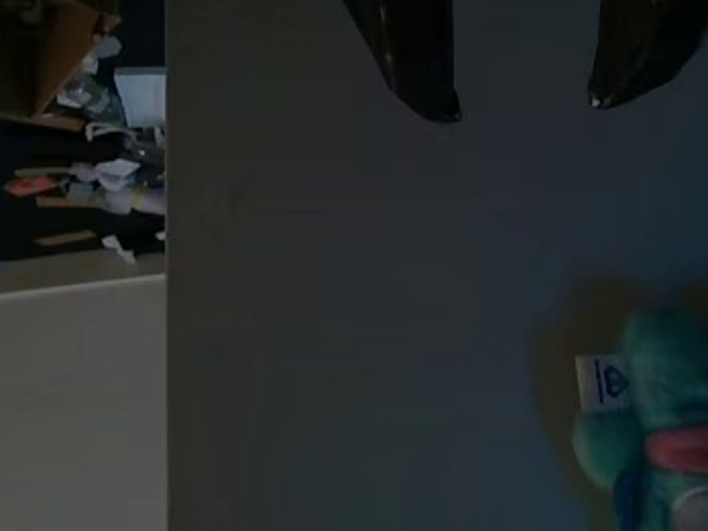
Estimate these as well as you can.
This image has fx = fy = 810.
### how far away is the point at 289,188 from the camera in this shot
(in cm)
30.1

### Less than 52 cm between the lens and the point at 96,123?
No.

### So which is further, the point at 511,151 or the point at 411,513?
point at 511,151

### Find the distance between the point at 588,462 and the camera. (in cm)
24.0

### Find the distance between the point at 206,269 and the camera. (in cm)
29.1

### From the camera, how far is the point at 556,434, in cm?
26.8

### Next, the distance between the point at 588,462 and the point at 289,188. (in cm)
14.3

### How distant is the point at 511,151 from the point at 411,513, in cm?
13.7

